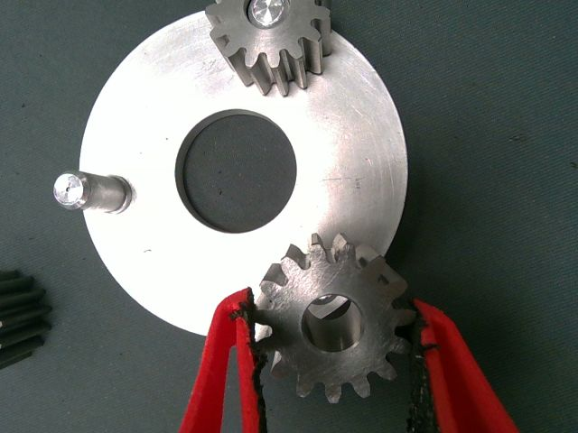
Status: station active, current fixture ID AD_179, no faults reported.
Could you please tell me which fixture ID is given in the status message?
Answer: The fixture ID given in the status message is AD_179.
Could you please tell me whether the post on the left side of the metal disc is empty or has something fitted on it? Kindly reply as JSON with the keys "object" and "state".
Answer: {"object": "left post", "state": "empty"}
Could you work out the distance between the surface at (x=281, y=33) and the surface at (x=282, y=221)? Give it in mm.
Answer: It comes to 66mm.
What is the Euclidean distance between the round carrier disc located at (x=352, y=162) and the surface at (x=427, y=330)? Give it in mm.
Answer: About 75mm, straight-line.
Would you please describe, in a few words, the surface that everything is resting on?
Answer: A dark, plain, matte surface
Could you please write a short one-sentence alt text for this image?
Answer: Red gripper fingers hold a metal gear over a silver ring-shaped plate with another gear mounted on it.
